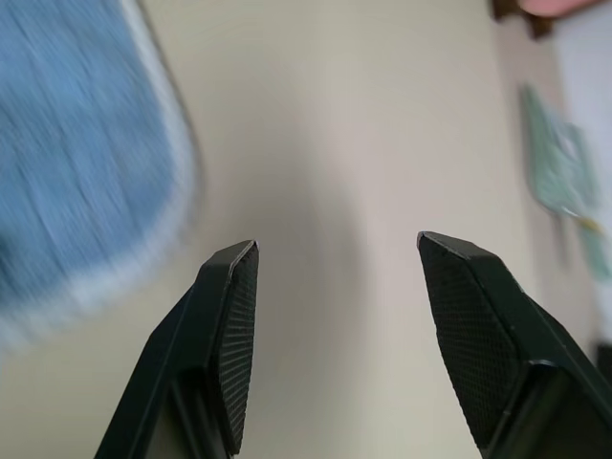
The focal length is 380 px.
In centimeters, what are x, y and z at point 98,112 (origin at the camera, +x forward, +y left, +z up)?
(12.2, 6.6, 3.8)

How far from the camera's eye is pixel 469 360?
71 millimetres

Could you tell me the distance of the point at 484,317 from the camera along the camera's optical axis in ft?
0.21

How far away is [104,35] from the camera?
0.418 feet

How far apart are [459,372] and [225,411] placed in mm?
47

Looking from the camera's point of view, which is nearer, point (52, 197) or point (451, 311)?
point (451, 311)

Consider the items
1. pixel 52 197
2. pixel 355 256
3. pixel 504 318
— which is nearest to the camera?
pixel 504 318

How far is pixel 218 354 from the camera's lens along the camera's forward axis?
0.197 feet

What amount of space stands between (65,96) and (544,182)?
19.78 inches

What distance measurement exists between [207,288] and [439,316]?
0.06 m

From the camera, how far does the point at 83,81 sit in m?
0.12

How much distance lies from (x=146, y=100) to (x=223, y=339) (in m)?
0.11

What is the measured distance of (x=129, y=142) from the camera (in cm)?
12.8

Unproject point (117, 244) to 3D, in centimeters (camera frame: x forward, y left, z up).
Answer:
(12.1, 5.9, -0.5)

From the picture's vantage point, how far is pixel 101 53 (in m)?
0.13

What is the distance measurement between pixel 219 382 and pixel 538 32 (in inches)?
23.95

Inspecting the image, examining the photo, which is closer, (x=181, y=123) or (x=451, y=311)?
(x=451, y=311)

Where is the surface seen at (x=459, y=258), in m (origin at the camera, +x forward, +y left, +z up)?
(0.075, -0.032, -0.006)

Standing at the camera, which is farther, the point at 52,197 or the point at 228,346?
the point at 52,197

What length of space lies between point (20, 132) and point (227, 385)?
98 millimetres

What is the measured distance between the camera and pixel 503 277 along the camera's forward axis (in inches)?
2.69

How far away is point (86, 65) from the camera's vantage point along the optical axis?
0.399ft

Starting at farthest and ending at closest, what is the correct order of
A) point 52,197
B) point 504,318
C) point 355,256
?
1. point 355,256
2. point 52,197
3. point 504,318
